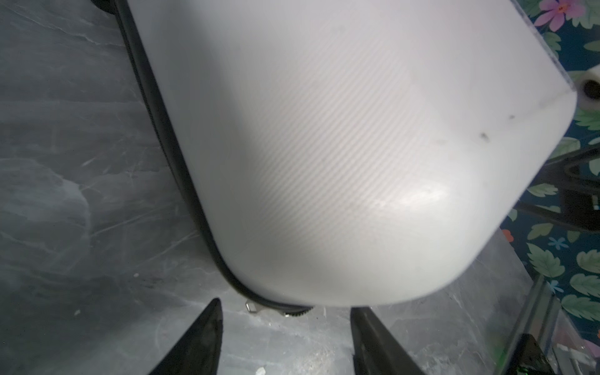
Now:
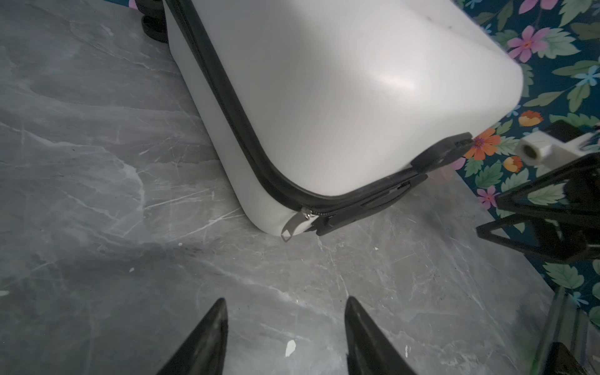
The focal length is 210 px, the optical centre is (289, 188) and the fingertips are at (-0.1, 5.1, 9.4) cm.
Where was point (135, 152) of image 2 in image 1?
[77, 163]
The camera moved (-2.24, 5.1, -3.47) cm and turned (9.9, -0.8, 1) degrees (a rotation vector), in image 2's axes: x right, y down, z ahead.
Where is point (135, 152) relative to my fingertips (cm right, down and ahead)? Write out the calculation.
In image 1: (77, 163)
Lens distortion: small
Without the rotation = (77, 163) rotated by (-9.9, 0.8, -1) degrees = (84, 203)
Shift in x = 84 − 135 = -51 px
Pixels from centre = 84 − 289 = -205 px
Depth = (focal length × move right − pixels from centre × move ahead) ÷ shift = (210 × (-2.24) − (-205) × (-3.47)) ÷ (-51) = (-470.4 − 711.35) ÷ (-51) = -1181.75 ÷ (-51) = 23.2 cm
Right of the camera ≈ -17.0 cm
Down from the camera ≈ -3.7 cm
Offset = (right, down, depth) − fingertips = (-17.0, -3.7, 23.2) − (-0.1, 5.1, 9.4) = (-16.9, -8.8, 13.8) cm
Would closing now pinch that exact spot? no
